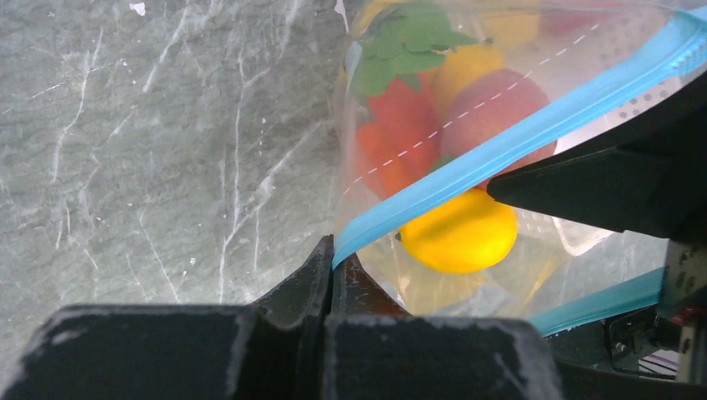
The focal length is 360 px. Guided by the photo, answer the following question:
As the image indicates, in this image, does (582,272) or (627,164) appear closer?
(627,164)

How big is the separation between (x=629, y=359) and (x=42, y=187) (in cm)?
69.4

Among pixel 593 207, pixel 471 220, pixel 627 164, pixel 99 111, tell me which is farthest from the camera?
pixel 99 111

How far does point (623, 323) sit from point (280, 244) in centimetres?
46.6

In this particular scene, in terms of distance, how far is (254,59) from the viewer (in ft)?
1.088

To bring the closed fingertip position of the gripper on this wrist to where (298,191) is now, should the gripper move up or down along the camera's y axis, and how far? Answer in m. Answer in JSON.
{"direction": "up", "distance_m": 0.028}

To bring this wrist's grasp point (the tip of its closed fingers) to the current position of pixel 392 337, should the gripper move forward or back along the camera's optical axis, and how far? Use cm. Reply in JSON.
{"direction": "back", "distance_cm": 11.7}

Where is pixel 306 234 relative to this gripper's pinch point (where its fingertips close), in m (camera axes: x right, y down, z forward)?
(-0.039, 0.014, 0.206)

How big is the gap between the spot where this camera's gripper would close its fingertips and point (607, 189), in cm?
11.5

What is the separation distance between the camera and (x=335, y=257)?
11.7 cm

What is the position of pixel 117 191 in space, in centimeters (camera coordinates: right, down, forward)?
(-20.2, -1.0, 30.6)

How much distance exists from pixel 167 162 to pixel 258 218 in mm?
93

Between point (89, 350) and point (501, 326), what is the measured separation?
1.47 inches

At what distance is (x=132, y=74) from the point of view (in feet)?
0.997

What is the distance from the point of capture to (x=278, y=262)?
1.146 feet

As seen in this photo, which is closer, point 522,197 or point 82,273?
point 522,197

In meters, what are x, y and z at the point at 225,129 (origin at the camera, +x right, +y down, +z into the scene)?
(-0.116, -0.066, 0.328)

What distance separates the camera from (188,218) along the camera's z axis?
32.3 centimetres

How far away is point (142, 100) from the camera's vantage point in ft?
1.007

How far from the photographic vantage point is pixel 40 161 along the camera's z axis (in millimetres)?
289

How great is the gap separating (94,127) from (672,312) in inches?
15.33

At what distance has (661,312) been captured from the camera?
14.2 centimetres

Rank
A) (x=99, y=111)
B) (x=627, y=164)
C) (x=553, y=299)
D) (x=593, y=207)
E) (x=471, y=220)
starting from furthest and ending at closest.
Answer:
1. (x=553, y=299)
2. (x=99, y=111)
3. (x=471, y=220)
4. (x=593, y=207)
5. (x=627, y=164)

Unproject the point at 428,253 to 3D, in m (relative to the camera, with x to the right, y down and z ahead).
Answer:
(0.052, 0.035, 0.245)

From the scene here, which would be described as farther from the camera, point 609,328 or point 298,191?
point 609,328

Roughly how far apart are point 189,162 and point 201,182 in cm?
2.0

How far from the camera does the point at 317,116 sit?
351mm
